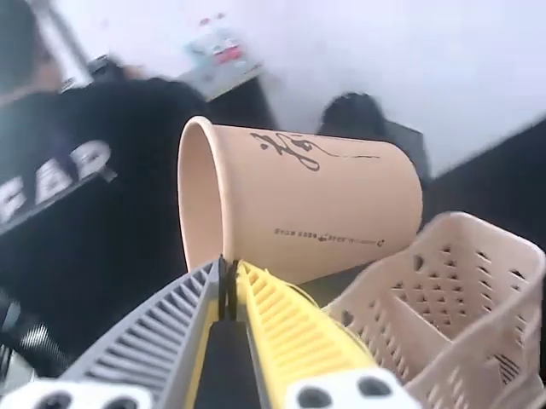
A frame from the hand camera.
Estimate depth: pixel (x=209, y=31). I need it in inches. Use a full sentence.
From the lens, pixel (x=209, y=31) is about 60.9 inches away.
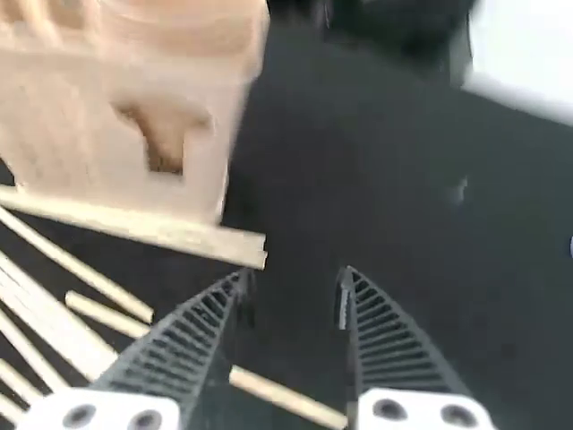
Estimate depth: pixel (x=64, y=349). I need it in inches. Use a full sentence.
From the lens, pixel (x=64, y=349) is about 9.9 inches away.
